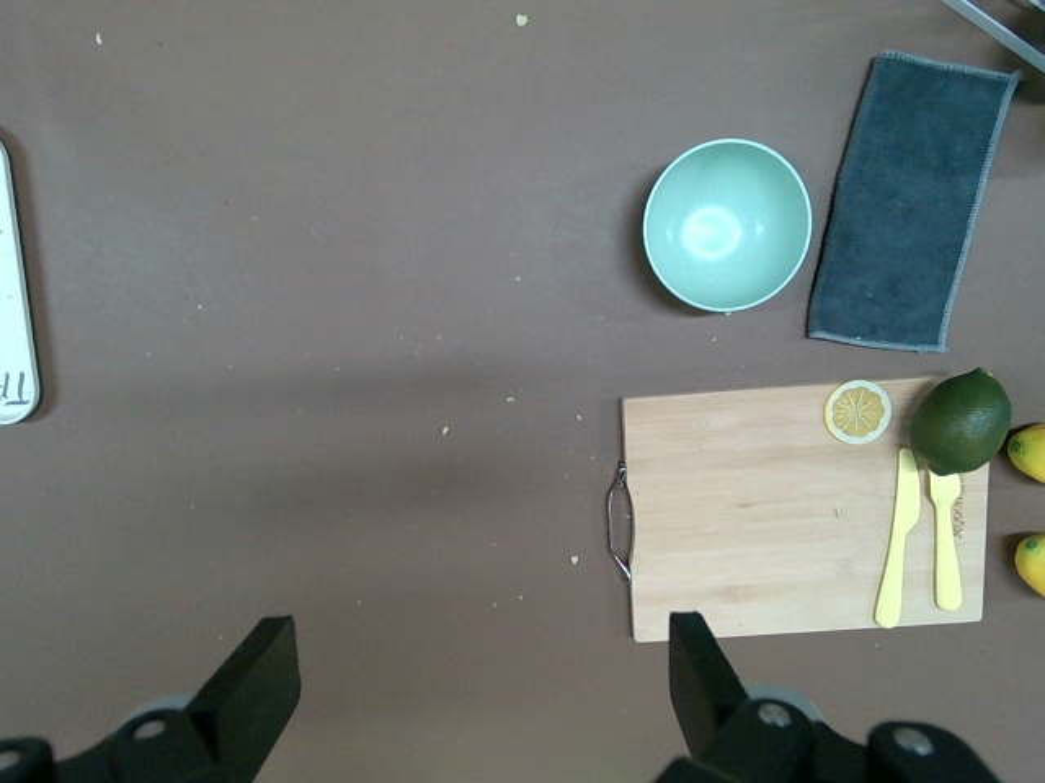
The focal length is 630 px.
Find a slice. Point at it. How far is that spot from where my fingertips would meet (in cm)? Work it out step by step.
Where the fingertips would meet: pixel (484, 623), depth ≈ 16.4 cm
Slice: pixel (858, 411), depth ≈ 55.9 cm
Forward = object depth - fingertip depth = 55.9 - 16.4 = 39.5 cm
Right of the fingertips ≈ 30.6 cm
Down from the fingertips ≈ -4.4 cm
Total distance = √(forward² + right² + down²) = √(39.5² + 30.6² + (-4.4)²) = 50.2 cm
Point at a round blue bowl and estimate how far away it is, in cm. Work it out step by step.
Pixel: (727, 224)
Opposite edges: (727, 139), (727, 310)
Span in pixels = 310 - 139 = 171 px
Real span ≈ 13.5 cm
Depth = focal length · real span / span in pixels = 630 · 13.5 / 171 = 49.7 cm
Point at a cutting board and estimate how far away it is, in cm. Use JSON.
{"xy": [763, 514], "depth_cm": 57.6}
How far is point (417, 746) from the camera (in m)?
0.632
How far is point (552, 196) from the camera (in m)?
0.547
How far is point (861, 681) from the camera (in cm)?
60.9
